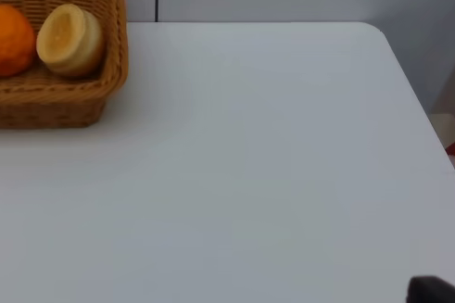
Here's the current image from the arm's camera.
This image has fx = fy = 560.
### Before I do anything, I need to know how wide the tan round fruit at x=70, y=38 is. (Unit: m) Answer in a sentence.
To fit around the tan round fruit at x=70, y=38, the fingers should spread 0.070 m.

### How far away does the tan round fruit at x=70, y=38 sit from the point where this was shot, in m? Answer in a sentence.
The depth of the tan round fruit at x=70, y=38 is 0.548 m.

